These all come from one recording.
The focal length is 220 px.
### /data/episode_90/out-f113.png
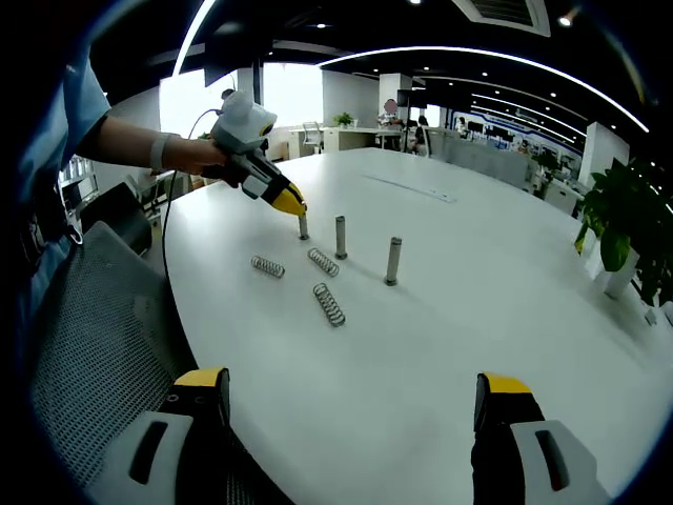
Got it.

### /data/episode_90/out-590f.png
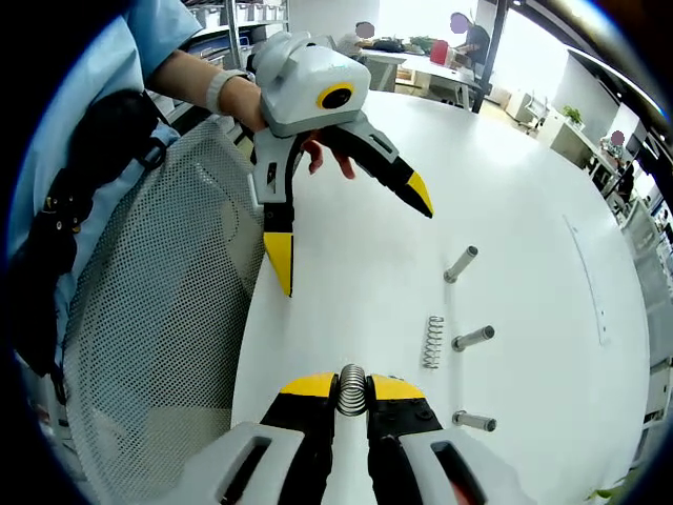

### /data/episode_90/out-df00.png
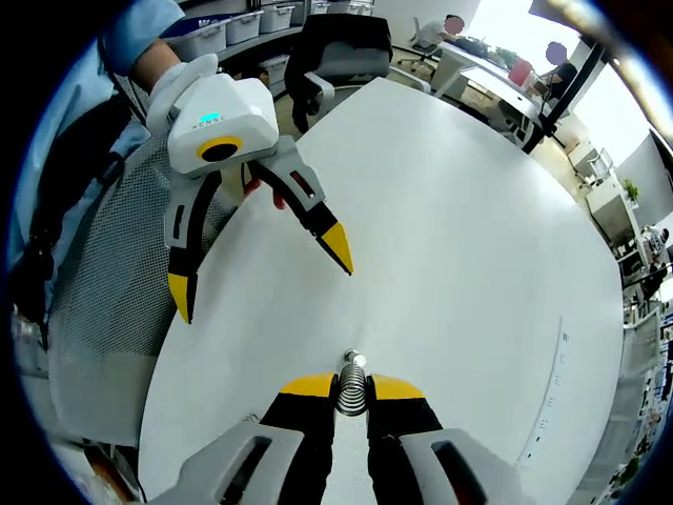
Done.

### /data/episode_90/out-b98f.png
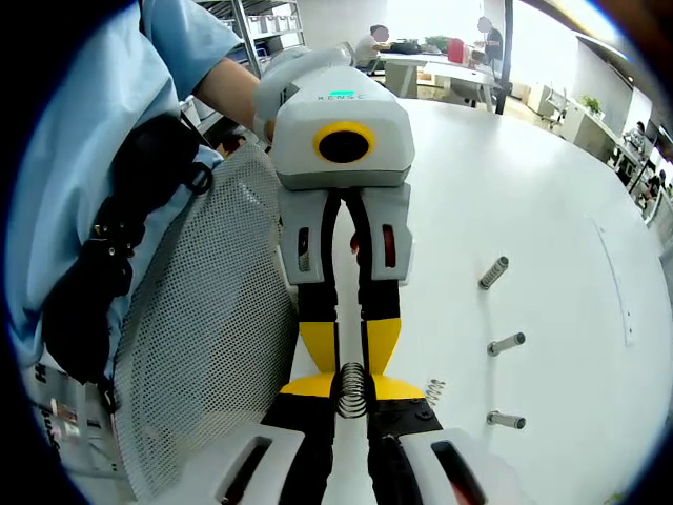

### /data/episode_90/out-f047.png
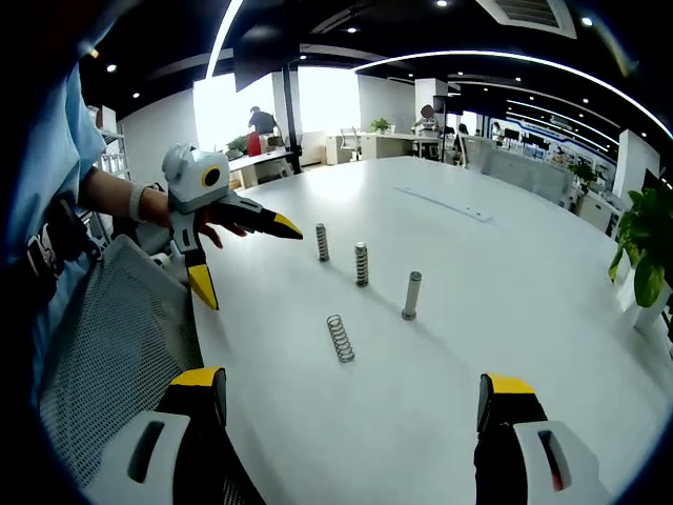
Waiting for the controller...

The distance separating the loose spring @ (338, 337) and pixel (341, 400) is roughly 7 centimetres.
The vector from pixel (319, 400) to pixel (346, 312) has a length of 11 centimetres.
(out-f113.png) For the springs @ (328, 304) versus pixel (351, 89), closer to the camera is the springs @ (328, 304).
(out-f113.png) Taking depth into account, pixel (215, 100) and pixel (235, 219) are 424 centimetres apart.
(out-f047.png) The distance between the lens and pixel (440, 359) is 19 centimetres.
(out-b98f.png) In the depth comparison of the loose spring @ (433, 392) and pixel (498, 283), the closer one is the loose spring @ (433, 392).
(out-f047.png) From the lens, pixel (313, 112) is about 370 centimetres away.
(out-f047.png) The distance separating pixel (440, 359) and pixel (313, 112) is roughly 484 centimetres.
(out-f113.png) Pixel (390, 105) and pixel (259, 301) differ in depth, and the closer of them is pixel (259, 301).
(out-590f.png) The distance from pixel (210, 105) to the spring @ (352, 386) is 28 centimetres.
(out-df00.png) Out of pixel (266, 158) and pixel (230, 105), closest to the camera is pixel (230, 105).
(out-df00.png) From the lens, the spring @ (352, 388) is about 10 centimetres away.
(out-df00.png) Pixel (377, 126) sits 36 centimetres from the camera.
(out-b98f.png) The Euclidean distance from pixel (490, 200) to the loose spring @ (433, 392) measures 30 centimetres.
